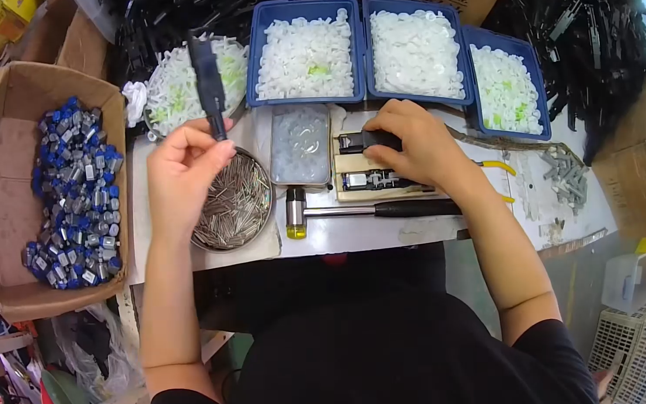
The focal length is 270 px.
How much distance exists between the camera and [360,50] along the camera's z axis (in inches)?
11.68

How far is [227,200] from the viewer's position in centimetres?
33.8

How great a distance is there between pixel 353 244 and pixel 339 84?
20.1 centimetres

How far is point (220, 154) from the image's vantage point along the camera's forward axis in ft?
0.742

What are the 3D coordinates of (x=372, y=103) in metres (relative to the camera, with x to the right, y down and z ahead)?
(0.069, -0.135, 0.350)

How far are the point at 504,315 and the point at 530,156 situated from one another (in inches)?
9.87

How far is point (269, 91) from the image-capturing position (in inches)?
12.19

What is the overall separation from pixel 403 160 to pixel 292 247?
172 millimetres

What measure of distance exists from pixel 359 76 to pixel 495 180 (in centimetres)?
24.4

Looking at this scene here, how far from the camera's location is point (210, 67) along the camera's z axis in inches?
7.52

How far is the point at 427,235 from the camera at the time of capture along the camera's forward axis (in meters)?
0.331

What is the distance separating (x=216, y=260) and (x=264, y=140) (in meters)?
0.174

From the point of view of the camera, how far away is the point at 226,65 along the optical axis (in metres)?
0.322

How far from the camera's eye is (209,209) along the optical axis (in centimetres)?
33.6

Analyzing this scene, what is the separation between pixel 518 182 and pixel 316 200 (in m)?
0.309

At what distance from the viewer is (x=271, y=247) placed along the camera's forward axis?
0.332 metres

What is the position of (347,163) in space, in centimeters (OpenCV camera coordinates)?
(3.0, -4.6, 32.3)

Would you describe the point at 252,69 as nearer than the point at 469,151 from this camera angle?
Yes

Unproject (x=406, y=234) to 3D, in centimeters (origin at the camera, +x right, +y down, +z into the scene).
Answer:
(10.6, 4.2, 33.1)
